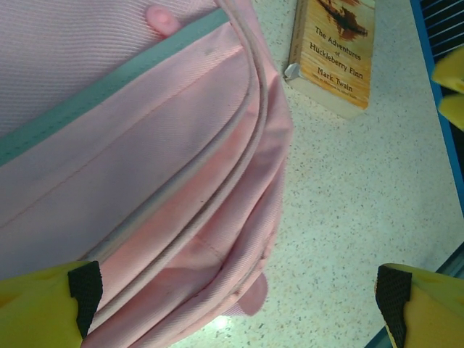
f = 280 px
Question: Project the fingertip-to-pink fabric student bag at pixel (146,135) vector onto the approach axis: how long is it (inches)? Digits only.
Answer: 2.4

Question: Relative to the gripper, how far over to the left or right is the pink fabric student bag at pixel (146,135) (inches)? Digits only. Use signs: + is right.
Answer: -1.7

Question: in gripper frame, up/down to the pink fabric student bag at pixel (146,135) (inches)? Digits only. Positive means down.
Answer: -1.1

